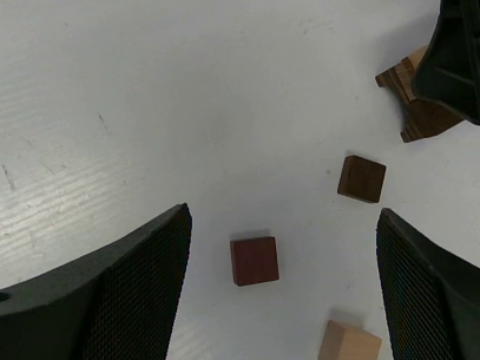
False or true: from the camera, it is false that the tan block at (348, 349) is right of the reddish block at (255, 259)?
=> false
An arm moving in from the image's right side grabs the first object it reaches horizontally. Which is it, the tan block at (348, 349) or the reddish block at (255, 259)?
=> the tan block
If objects in the photo were listed from top to bottom, which of the reddish block at (255, 259) or the tan block at (348, 349) would come later?
=> the tan block
